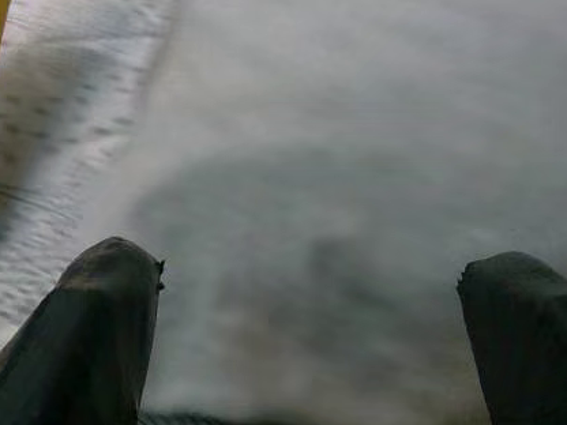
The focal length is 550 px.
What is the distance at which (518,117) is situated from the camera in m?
0.137

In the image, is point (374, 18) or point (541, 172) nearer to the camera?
point (541, 172)

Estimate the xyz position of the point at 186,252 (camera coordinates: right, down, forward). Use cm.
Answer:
(-2.9, 1.2, 16.4)

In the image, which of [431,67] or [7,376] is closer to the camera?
[7,376]

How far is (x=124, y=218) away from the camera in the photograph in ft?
0.565

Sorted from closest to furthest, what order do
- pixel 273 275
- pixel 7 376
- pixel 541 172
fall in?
pixel 7 376 → pixel 541 172 → pixel 273 275

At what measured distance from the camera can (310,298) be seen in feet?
0.507

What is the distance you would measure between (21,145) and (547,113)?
0.244 m

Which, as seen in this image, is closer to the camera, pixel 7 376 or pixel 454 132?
pixel 7 376

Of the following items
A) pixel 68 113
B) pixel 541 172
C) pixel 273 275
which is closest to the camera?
pixel 541 172

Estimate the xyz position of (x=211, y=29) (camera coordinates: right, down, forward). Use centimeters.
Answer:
(-2.3, -6.0, 18.4)

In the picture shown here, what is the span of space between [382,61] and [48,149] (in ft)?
0.645

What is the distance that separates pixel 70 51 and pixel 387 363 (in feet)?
0.976

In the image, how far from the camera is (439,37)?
14.8cm

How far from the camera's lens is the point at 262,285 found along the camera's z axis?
0.517 ft

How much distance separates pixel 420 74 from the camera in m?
0.146

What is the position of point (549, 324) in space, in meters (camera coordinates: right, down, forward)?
(0.035, 0.015, 0.072)

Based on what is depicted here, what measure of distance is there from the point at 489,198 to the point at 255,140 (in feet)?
0.209

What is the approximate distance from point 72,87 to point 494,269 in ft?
0.965

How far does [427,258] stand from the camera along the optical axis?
143mm

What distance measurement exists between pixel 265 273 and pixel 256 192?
23mm

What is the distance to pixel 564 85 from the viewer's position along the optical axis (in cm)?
13.6

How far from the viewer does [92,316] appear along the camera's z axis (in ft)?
0.227
